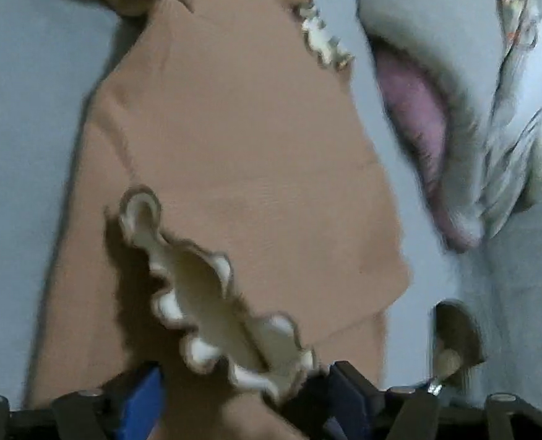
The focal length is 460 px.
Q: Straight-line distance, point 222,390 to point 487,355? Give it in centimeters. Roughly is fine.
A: roughly 85 centimeters
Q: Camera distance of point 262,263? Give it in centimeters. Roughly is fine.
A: roughly 22 centimeters
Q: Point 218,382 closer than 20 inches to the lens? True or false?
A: true
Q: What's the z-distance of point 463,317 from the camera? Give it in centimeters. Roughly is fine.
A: roughly 71 centimeters
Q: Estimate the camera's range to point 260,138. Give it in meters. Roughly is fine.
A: roughly 0.26 meters
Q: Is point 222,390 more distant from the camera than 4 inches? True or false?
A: true
